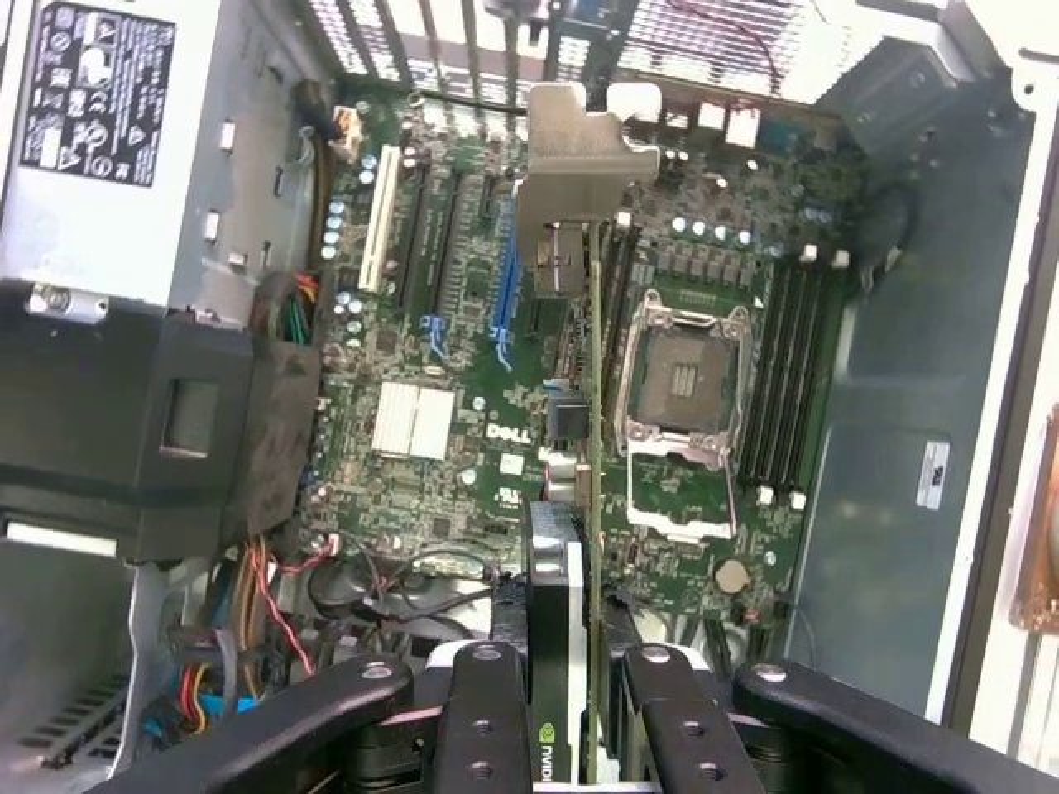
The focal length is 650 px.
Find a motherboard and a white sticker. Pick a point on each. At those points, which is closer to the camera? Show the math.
Motherboard: at (454, 420), depth ≈ 39.7 cm
White sticker: at (935, 455), depth ≈ 29.4 cm
Comparison: 29.4 < 39.7
Closer to the camera: white sticker
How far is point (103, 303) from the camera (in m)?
0.246
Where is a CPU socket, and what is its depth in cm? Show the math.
Position in the image: (685, 371)
Edges: (616, 411), (740, 422)
Span in pixels = √((740 - 616)² + (422 - 411)²) = 124 px
Actual span ≈ 7.7 cm
Distance from the camera = focal length × actual span / span in pixels = 650 × 7.7 / 124 = 40.4 cm
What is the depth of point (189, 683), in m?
0.293
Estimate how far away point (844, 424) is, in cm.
38.4
